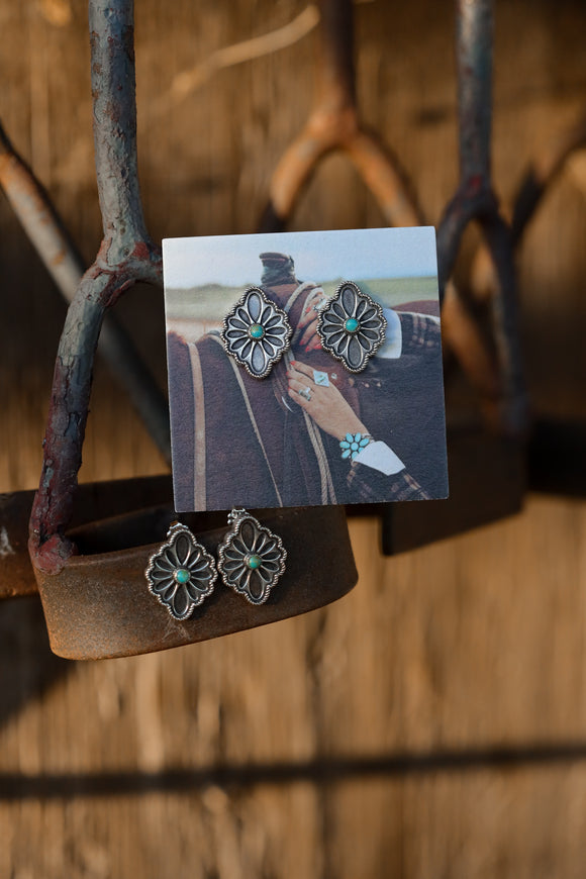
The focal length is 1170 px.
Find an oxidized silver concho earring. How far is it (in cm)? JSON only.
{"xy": [251, 558], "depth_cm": 26.8}
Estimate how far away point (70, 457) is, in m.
0.272
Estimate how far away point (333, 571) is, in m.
0.280
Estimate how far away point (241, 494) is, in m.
0.271
